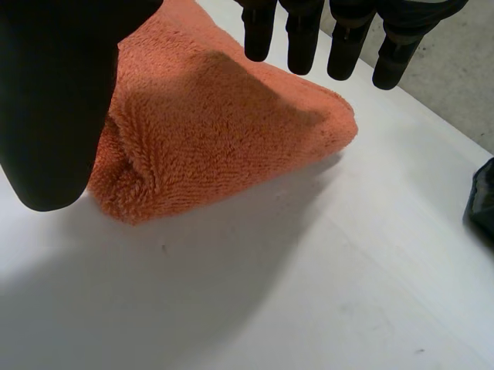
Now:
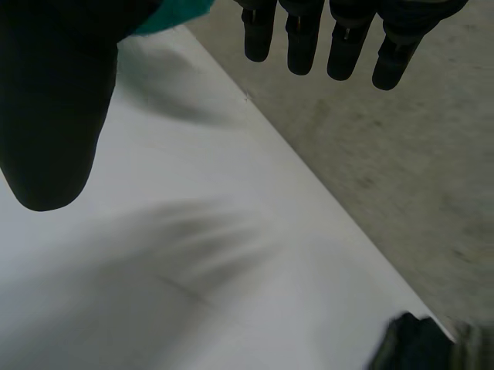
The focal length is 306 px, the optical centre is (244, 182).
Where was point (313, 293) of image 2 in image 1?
[401, 153]
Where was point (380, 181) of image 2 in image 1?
[437, 45]
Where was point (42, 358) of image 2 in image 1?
[223, 200]
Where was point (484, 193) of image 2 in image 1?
out of view
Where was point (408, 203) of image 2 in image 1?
[473, 60]
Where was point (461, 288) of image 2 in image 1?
out of view
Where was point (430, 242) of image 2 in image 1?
out of view
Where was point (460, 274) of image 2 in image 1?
out of view
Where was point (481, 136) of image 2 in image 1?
out of view
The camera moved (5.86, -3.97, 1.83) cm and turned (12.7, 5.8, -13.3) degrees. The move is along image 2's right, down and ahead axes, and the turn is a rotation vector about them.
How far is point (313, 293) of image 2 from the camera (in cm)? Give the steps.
In image 1: (401, 153)
Lens distortion: small
With the camera's turn undone = (401, 153) rotated by (-12.7, -5.8, 13.3) degrees = (361, 253)
Shift in x = 361 - 313 = 48 px
Pixels from centre = 361 - 244 = 117 px
Depth = (focal length * move right - pixels from centre * move ahead) / shift = (306 * 5.86 - 117 * 1.83) / 48 = (1793.16 - 214.11) / 48 = 1579.05 / 48 = 32.9 cm
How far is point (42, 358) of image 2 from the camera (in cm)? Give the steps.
In image 1: (223, 200)
Lens distortion: small
With the camera's turn undone = (223, 200) rotated by (-12.7, -5.8, 13.3) degrees = (178, 261)
Shift in x = 178 - 42 = 136 px
Pixels from centre = 178 - 244 = -66 px
Depth = (focal length * move right - pixels from centre * move ahead) / shift = (306 * 5.86 - (-66) * 1.83) / 136 = (1793.16 - (-120.78)) / 136 = 1913.94 / 136 = 14.1 cm
